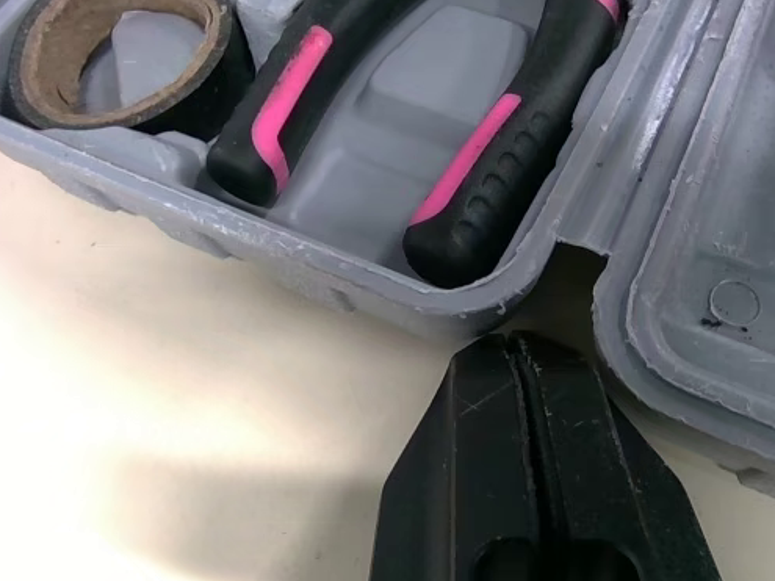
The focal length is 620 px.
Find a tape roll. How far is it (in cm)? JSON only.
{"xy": [75, 16], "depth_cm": 11.3}
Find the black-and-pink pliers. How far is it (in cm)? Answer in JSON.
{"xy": [457, 237], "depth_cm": 8.5}
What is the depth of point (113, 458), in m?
0.10
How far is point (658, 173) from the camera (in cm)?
8.4
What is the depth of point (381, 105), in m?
0.11
